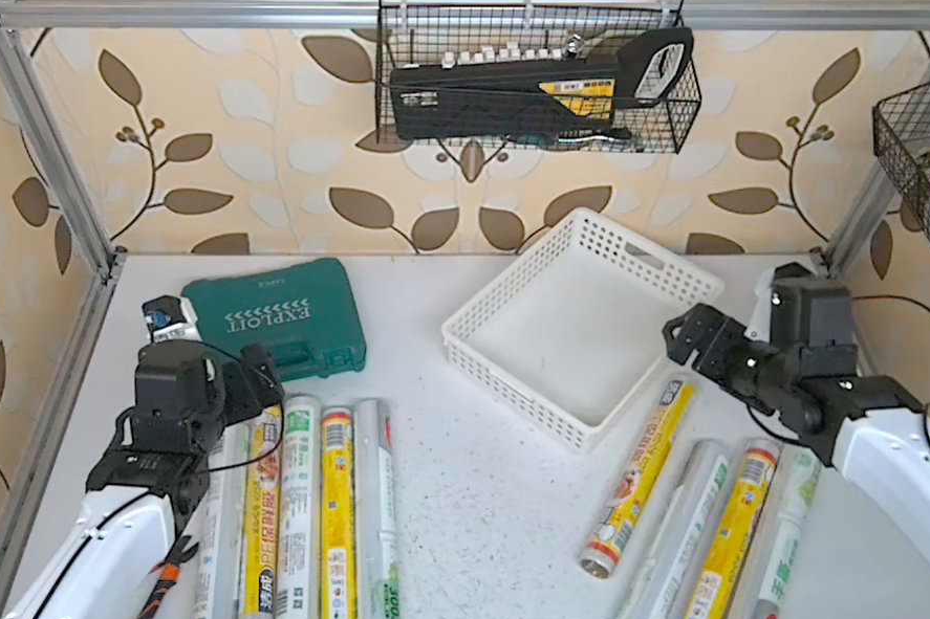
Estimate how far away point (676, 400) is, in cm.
101.9
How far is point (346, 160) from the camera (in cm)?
112.2
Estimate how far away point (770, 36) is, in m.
0.972
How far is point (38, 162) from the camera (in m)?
1.086
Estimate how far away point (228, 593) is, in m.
0.864
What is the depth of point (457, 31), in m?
0.939
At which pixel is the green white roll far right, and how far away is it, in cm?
(768, 566), 86.5 cm
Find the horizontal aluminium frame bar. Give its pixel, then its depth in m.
(7, 10), 0.929 m
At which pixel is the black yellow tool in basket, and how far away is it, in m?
(585, 86), 0.823 m
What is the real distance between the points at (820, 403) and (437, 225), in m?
0.695
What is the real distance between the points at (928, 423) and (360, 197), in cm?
81.6
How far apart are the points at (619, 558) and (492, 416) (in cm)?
25.2
